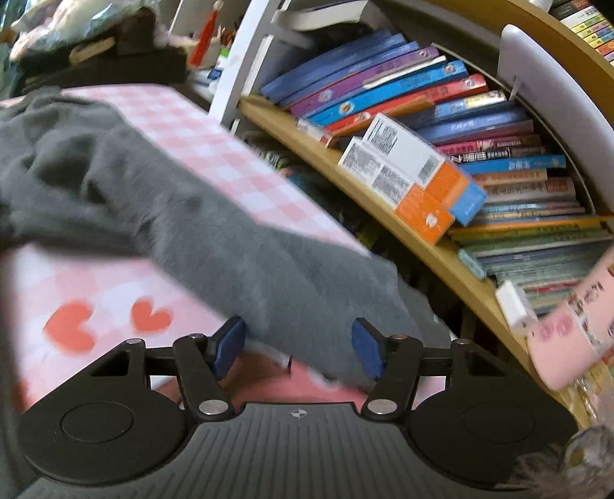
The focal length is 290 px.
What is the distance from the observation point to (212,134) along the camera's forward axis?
0.338 meters

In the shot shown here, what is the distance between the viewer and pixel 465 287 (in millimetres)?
250

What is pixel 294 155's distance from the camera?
15.32 inches

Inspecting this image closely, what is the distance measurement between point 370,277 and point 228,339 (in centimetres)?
12.3

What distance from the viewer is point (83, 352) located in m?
0.109

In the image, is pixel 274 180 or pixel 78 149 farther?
pixel 274 180

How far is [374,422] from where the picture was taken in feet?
0.167

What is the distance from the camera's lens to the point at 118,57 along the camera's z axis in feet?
1.143

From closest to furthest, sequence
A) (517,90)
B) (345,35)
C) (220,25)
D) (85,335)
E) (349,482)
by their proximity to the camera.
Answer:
(349,482) < (85,335) < (517,90) < (345,35) < (220,25)

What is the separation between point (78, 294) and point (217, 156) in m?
0.222

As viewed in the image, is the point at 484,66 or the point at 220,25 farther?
the point at 220,25

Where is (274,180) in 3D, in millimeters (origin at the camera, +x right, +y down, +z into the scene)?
(-26, -83, 310)

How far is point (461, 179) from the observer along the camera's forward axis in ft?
0.774

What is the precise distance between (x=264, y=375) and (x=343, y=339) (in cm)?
5.0

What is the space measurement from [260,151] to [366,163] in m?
0.172

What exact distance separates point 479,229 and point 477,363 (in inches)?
9.80

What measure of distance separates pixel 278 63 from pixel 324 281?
15.10 inches

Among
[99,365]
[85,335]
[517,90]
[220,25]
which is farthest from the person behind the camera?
[220,25]

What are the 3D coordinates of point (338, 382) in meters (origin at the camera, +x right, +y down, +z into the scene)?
(0.025, 0.078, 0.162)

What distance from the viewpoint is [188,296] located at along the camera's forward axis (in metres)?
0.163

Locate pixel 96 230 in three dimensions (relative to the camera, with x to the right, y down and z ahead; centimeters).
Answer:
(-12.5, -1.5, 14.5)

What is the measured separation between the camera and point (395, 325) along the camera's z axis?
172 millimetres

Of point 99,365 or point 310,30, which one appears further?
point 310,30
